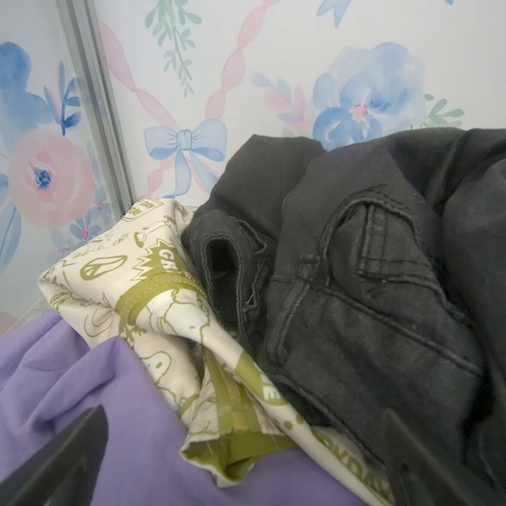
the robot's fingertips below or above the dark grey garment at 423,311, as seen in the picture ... below
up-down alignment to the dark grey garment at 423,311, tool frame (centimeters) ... up 2.3
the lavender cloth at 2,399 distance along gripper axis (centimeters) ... 6.1
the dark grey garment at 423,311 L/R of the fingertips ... right
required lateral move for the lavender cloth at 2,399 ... left
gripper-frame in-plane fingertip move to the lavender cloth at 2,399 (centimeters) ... left 14.8, down 6.4
